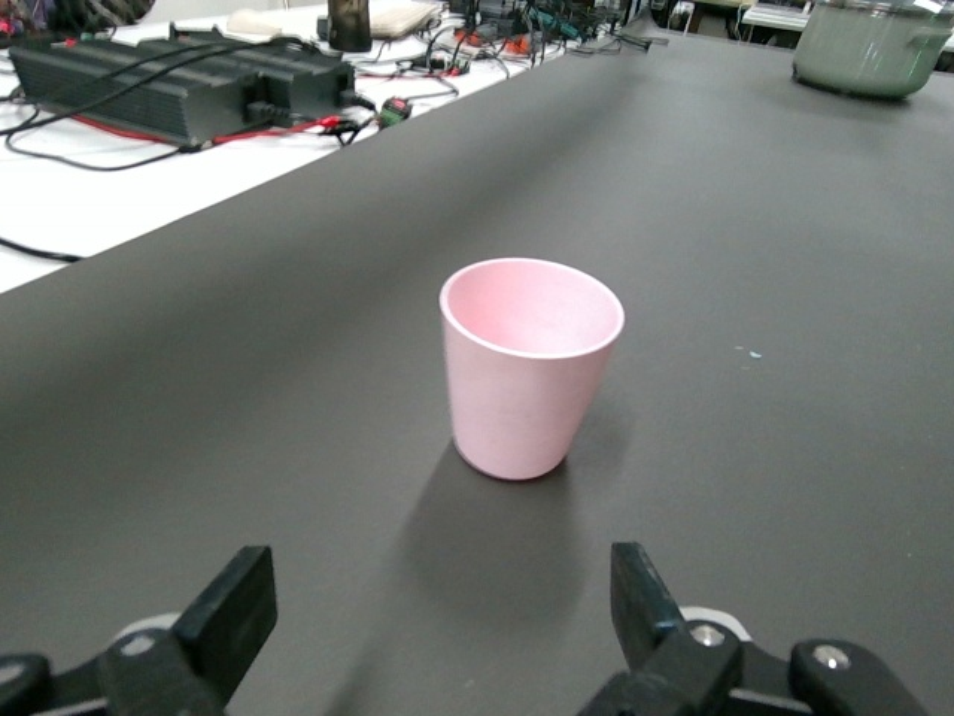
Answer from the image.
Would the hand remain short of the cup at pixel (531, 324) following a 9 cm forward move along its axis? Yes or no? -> Yes
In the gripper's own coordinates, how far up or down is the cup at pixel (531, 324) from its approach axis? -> Up: 7.1 cm
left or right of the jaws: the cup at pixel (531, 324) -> Right
